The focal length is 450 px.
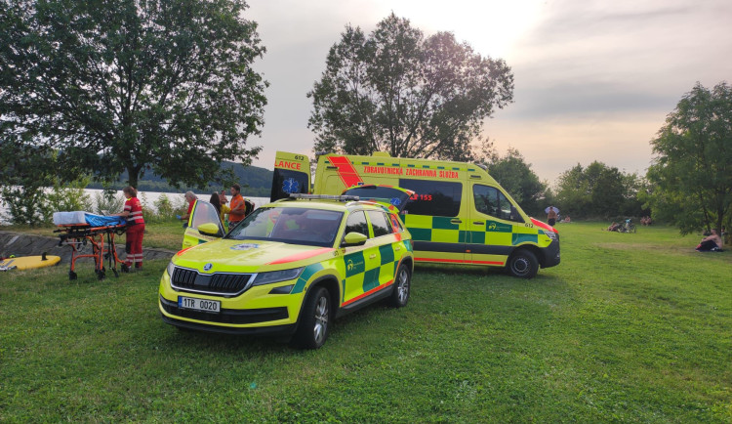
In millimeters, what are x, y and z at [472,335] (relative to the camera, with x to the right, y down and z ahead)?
(1301, 1503, 5496)

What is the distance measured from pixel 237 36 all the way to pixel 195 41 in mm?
1904

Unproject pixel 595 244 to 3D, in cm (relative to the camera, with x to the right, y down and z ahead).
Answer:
(1088, 155, 2136)

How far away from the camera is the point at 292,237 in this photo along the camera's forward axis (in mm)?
5281

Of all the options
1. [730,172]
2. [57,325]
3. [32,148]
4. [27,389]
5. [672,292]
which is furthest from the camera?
[730,172]

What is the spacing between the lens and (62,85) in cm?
1296

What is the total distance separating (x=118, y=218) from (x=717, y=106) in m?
25.7

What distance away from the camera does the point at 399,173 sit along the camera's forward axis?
10297mm

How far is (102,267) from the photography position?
802 cm

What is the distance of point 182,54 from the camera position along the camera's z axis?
46.6 ft

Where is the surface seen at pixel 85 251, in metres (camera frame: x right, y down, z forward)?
(-8.12, 1.14, 13.06)

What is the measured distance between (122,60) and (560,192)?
217 ft

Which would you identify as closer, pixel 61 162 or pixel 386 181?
pixel 386 181

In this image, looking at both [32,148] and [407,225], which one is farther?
[32,148]

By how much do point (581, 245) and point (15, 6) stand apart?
2239cm

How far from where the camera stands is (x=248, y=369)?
407 centimetres

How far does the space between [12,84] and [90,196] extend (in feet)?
25.8

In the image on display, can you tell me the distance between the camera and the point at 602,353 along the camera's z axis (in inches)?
199

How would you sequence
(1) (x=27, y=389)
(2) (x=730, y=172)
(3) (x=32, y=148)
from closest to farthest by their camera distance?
(1) (x=27, y=389) → (3) (x=32, y=148) → (2) (x=730, y=172)

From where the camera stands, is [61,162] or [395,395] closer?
[395,395]

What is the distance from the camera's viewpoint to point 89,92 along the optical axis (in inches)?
537

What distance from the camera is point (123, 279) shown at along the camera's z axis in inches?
319

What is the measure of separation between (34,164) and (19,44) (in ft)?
11.3
